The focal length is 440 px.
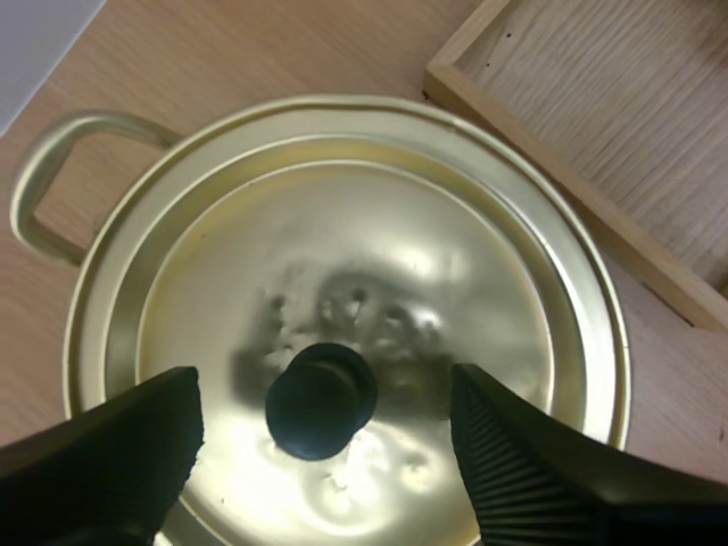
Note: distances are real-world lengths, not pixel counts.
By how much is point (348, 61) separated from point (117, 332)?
0.499 feet

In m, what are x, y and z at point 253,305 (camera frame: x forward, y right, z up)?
(0.137, -0.037, -0.010)

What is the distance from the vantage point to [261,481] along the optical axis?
0.136 meters

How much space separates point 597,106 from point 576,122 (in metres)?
0.011

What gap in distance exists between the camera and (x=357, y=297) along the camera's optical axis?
132mm

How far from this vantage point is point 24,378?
0.731ft

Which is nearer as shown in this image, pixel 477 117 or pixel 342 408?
pixel 342 408

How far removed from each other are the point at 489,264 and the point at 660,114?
0.120 meters

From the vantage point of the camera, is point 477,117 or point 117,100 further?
point 117,100

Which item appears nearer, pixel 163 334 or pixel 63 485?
pixel 63 485

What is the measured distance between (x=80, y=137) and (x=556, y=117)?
0.581ft

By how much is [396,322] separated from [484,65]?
0.421 ft

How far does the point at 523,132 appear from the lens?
6.95 inches

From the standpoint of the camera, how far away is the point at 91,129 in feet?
0.408

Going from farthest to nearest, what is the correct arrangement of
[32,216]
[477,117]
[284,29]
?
1. [284,29]
2. [477,117]
3. [32,216]

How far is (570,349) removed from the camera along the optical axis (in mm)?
130

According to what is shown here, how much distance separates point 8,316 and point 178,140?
168mm

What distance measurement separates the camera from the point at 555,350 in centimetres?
13.1

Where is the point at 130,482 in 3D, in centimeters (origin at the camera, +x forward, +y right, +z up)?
(8.2, -4.5, -4.0)

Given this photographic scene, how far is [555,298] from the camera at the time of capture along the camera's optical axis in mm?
130

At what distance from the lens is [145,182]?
13.4 centimetres

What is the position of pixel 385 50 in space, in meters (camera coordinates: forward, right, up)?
(0.205, 0.006, 0.103)

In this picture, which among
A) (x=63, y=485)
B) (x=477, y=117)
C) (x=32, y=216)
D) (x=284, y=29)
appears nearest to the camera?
(x=63, y=485)
